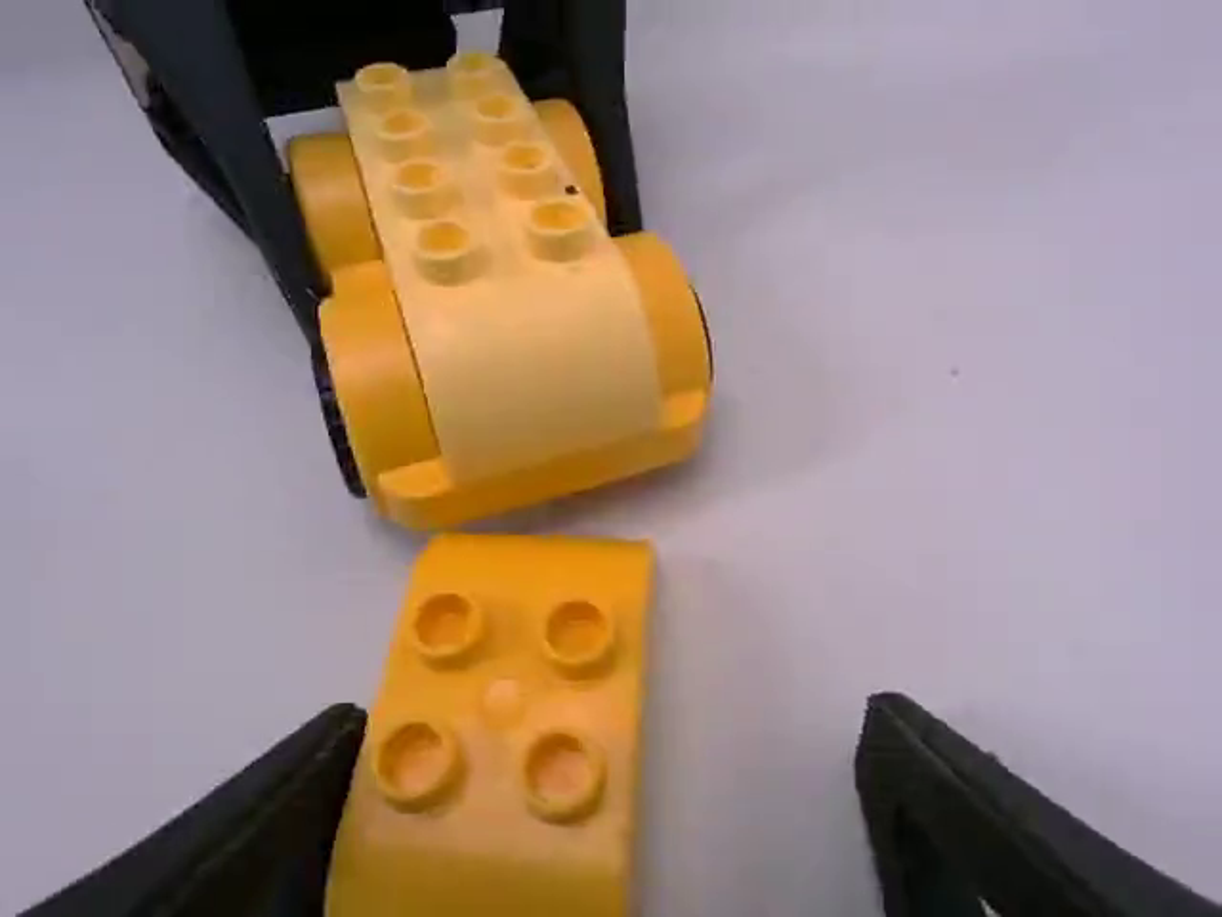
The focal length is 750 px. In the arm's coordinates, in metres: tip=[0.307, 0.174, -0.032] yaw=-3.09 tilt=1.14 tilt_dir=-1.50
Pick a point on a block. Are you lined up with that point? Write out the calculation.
Block: at (501, 719)
Where the gripper would land if lowered straight down: (618, 741)
Gap right in the image ≈ -0.013 m
Gap up in the image ≈ 0.000 m
Image right, in the arm's axes = (cos(yaw), sin(yaw)) = (cos(-3.09), sin(-3.09)) = (-0.999, -0.052)
Image up, in the arm's axes = (-sin(yaw), cos(yaw)) = (0.052, -0.999)
Move = gap right · image right + gap up · image up = -0.013 · (-0.999, -0.052) + 0.000 · (0.052, -0.999) = (0.013, 0.001) m
Target = tip + move = (0.307, 0.174) + (0.013, 0.001) = (0.320, 0.175) m
Length of the move = √(0.013² + 0.001²) = 0.013 m
Lined up (within 0.02 m)? 0.013 < 0.02, so yes
